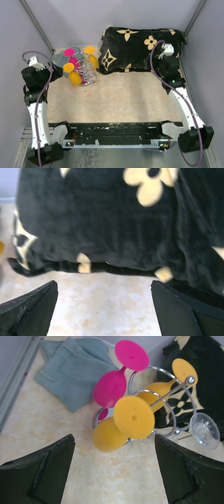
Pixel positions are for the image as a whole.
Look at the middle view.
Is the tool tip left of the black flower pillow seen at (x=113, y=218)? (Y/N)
Y
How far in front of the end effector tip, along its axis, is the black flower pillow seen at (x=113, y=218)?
Around 185 millimetres
